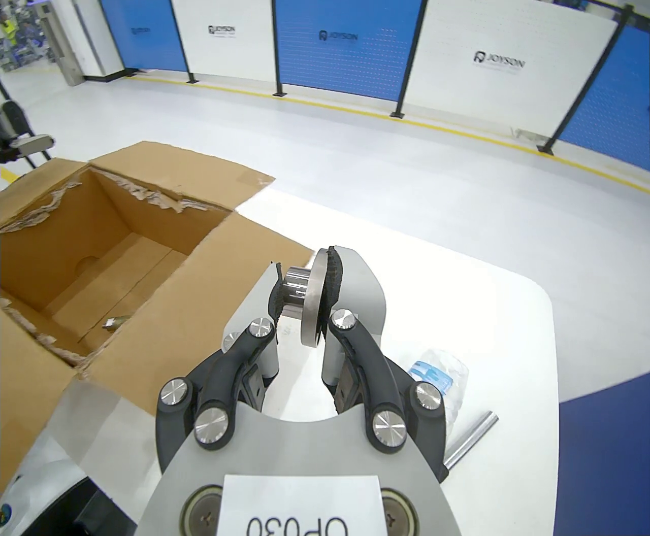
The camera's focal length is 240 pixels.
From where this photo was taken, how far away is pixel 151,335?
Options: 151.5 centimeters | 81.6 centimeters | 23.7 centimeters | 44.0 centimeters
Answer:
23.7 centimeters
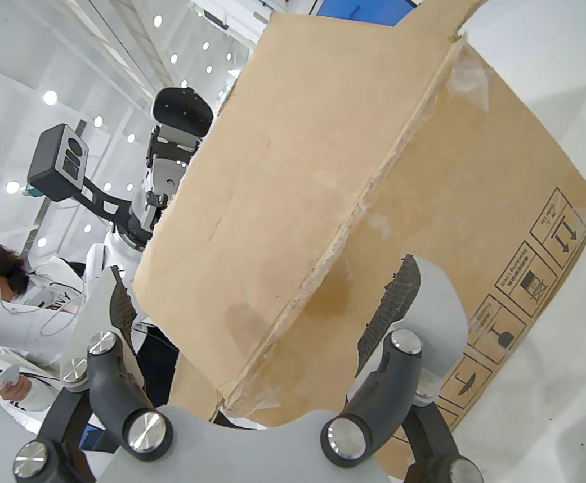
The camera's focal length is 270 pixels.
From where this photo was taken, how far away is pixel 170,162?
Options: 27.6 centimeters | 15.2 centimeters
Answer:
27.6 centimeters
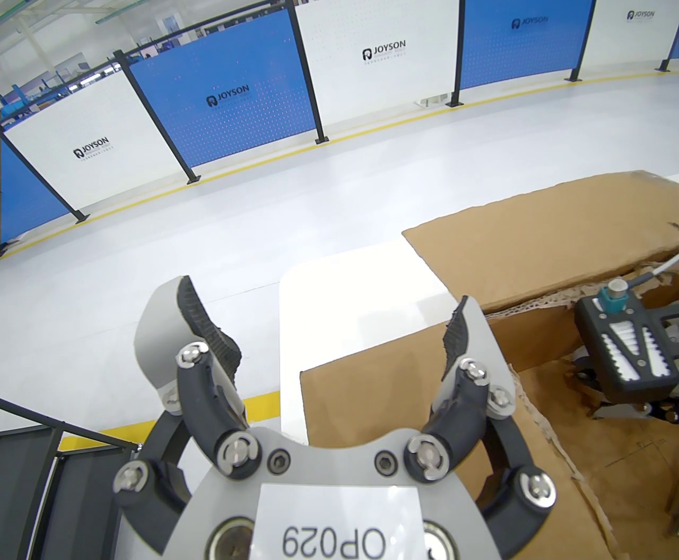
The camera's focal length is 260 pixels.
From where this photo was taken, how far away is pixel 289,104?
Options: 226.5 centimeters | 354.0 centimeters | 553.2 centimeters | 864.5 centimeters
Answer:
226.5 centimeters
